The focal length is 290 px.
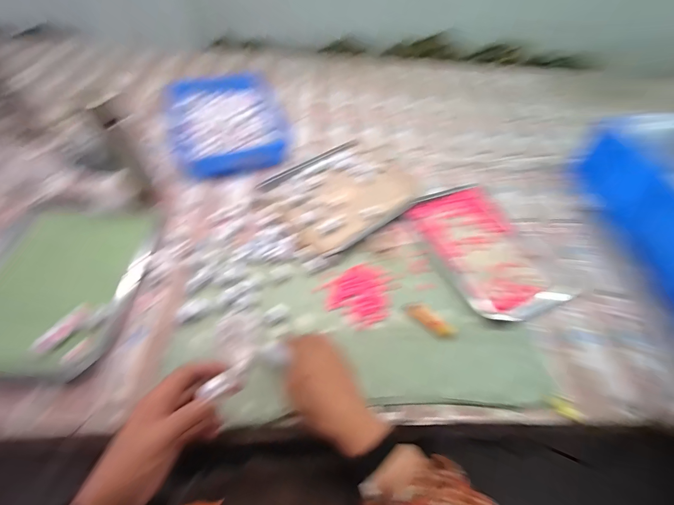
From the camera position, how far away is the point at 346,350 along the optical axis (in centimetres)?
45.2

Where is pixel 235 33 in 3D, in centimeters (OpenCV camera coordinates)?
(-56.9, -123.2, 163.6)

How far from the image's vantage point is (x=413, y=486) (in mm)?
295

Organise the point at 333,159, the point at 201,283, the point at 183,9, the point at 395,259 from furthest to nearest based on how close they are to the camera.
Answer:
the point at 183,9
the point at 333,159
the point at 395,259
the point at 201,283

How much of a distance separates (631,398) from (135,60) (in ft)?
5.296

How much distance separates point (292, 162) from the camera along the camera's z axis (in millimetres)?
744

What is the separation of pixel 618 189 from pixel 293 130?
2.636ft

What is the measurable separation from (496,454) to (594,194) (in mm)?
913

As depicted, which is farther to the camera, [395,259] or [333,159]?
[333,159]

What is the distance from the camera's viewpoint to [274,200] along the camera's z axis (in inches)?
25.20

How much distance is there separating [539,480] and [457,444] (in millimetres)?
262

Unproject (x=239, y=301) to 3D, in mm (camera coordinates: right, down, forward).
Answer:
(-166, 83, 494)

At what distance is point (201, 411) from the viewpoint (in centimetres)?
31.2

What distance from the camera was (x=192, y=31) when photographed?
4.908 ft

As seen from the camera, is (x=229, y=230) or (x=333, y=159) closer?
(x=229, y=230)

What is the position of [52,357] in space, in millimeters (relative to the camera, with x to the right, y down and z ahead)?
(-426, 157, 436)

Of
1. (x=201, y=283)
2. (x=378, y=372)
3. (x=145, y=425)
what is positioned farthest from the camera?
(x=201, y=283)

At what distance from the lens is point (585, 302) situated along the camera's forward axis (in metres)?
0.539

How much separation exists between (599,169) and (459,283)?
50.1 centimetres

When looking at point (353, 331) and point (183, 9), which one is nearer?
point (353, 331)

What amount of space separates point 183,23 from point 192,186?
131.9 cm

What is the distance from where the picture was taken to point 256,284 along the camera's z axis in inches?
20.28

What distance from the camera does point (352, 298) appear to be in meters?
0.516
